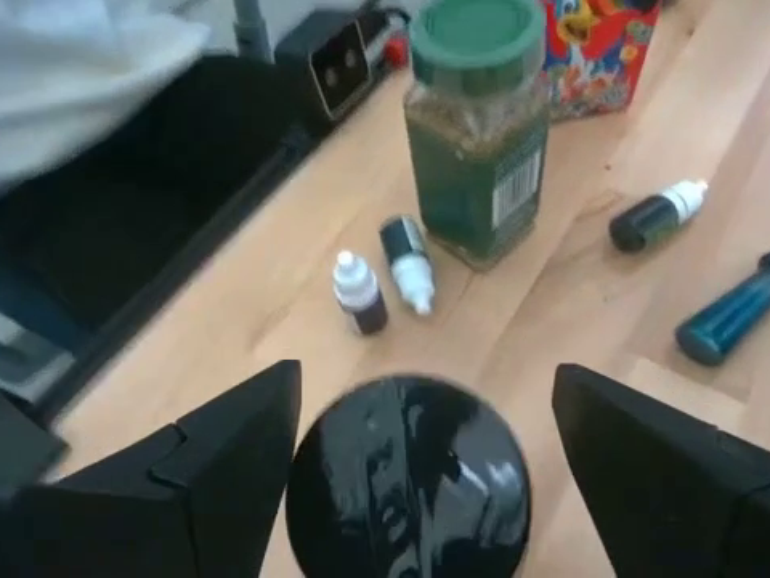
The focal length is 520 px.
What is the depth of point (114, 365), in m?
0.25
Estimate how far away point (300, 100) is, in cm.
29.2
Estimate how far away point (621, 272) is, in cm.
23.1
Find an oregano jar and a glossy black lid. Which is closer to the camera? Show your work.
Oregano jar: pixel (477, 130), depth ≈ 17.6 cm
Glossy black lid: pixel (409, 472), depth ≈ 9.2 cm
Compare the depths: 9.2 < 17.6
Answer: glossy black lid
